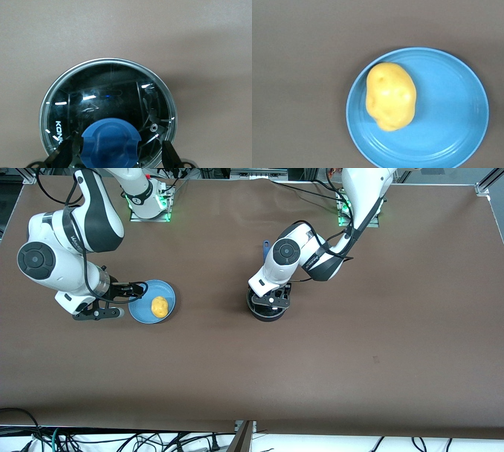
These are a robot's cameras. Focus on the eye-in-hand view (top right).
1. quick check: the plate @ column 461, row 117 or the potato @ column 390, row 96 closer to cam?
The potato
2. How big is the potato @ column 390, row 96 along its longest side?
About 9.1 cm
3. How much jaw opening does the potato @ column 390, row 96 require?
About 6.5 cm
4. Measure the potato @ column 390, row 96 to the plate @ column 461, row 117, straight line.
About 11.8 cm
